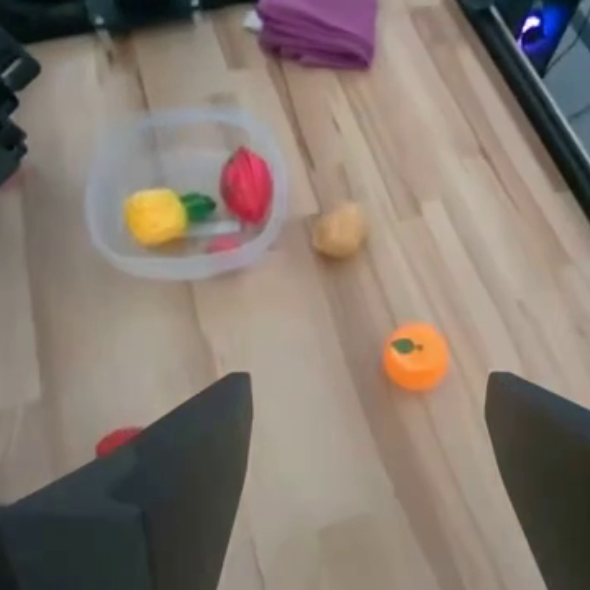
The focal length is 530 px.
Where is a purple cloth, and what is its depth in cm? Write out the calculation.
Position in the image: (318, 31)
Endpoints: (259, 34), (374, 34)
Apparent span = 374 − 259 = 115 px
Physical span ≈ 12.7 cm
Depth = focal length × physical span / apparent span = 530 × 12.7 / 115 = 58.5 cm
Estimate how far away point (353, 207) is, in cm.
48.3
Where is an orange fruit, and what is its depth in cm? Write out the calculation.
Position in the image: (417, 344)
Endpoints: (416, 323), (416, 390)
Apparent span = 390 − 323 = 67 px
Physical span ≈ 5.3 cm
Depth = focal length × physical span / apparent span = 530 × 5.3 / 67 = 41.9 cm
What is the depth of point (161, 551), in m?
0.062
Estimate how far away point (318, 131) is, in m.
0.557
